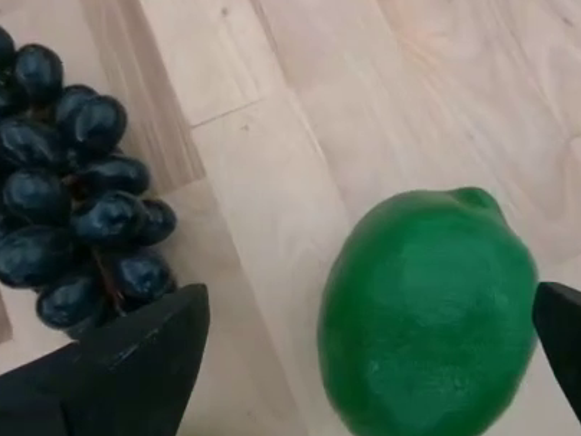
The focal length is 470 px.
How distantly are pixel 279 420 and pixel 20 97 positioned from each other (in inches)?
5.79

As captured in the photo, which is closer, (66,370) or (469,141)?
(66,370)

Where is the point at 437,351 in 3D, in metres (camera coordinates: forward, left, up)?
(0.117, -0.038, -0.035)

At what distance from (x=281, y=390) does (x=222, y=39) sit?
143mm

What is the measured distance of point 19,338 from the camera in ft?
0.617

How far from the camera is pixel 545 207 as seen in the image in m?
0.174

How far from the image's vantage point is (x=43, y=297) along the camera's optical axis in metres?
0.145

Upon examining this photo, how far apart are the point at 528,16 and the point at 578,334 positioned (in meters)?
0.152

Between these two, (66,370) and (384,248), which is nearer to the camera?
(66,370)

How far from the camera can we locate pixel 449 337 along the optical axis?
11.7 centimetres

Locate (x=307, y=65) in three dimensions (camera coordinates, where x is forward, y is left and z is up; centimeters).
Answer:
(19.1, -0.7, 6.2)

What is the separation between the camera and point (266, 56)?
19.3 centimetres

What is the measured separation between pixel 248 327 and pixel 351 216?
59mm

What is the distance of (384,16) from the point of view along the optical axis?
7.50 inches

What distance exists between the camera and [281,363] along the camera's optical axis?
0.177 m

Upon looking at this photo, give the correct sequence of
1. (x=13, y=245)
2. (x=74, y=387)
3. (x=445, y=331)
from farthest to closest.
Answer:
1. (x=13, y=245)
2. (x=445, y=331)
3. (x=74, y=387)

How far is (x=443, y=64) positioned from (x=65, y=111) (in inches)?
5.66

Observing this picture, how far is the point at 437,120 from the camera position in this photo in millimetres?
183

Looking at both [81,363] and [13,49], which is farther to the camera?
[13,49]

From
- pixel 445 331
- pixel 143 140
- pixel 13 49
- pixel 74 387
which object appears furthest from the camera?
pixel 143 140

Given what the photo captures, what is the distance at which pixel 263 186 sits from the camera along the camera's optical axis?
0.611 feet

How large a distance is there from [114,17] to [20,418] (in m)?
0.188

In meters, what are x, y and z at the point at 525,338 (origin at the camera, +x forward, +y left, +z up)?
(0.117, -0.062, -0.032)
